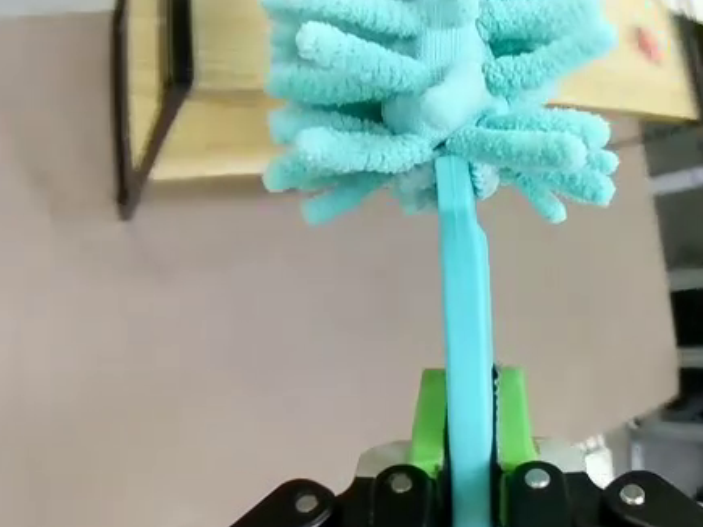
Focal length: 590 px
How far away does pixel x=427, y=2 sit from the point where this was shot? A rough figure will do. -> Somewhere near 12 cm.
Which is closer to where the photo was taken from, pixel x=143, y=117 or pixel x=31, y=450? -> Closer: pixel x=143, y=117
Estimate depth: pixel x=650, y=236. A rough figure will do. -> It's about 88 cm away.
Please tell me the depth of pixel x=273, y=338 as seen from the camera. A rough figure will do. -> Approximately 60 cm.
distance pixel x=650, y=236 and pixel x=458, y=60
A rough figure will do. -> ~90 cm
